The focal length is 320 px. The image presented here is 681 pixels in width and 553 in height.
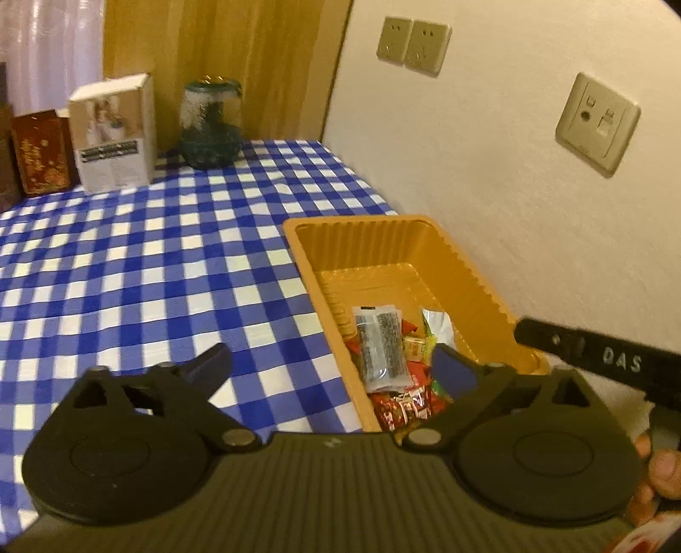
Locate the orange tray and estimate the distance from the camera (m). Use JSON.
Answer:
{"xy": [460, 260], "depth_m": 0.380}

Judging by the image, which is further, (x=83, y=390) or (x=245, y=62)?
(x=245, y=62)

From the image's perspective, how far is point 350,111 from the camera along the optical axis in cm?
63.7

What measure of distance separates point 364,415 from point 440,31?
1.705 ft

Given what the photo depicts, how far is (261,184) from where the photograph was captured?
0.549 metres

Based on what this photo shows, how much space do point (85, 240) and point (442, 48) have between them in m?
0.612

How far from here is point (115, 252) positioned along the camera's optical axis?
14.25 inches

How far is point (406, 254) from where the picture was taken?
44.7 cm

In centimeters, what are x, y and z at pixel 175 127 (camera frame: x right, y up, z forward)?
(-33.1, 29.8, 56.8)

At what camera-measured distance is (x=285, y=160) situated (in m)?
0.638

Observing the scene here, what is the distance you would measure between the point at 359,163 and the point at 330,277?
34.2 centimetres

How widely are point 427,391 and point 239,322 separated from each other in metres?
0.204

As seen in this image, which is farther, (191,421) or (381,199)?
(381,199)

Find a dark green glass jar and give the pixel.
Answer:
(210, 125)

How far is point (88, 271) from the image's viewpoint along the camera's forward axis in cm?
32.8

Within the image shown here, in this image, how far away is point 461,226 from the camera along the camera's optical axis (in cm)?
44.1

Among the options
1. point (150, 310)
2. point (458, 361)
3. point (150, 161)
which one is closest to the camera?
point (458, 361)

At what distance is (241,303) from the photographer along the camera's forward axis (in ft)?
1.143

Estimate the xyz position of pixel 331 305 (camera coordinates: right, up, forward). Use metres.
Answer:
(0.000, -0.043, 0.369)

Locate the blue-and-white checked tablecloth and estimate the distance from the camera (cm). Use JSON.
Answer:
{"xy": [141, 263], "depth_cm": 35.8}

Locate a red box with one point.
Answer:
(41, 153)

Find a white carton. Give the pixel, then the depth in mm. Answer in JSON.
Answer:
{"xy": [112, 133], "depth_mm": 394}
